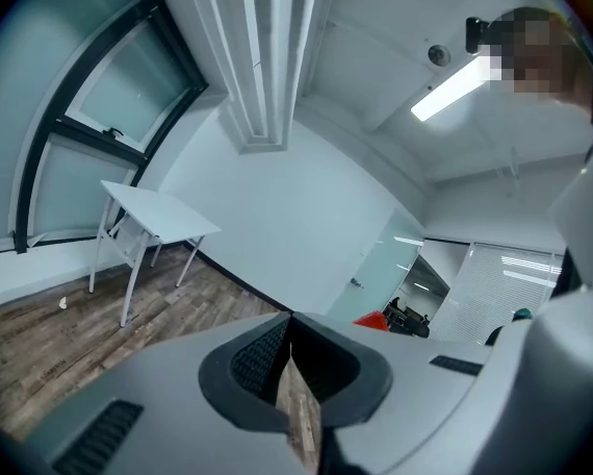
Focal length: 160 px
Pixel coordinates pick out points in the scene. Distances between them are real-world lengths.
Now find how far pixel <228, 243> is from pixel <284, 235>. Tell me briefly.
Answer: Somewhere around 0.79 m.
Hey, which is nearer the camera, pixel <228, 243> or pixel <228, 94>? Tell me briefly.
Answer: I'd say pixel <228, 94>.
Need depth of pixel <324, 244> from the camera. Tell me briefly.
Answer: Estimated at 2.18 m.
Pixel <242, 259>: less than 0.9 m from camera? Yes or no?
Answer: No.
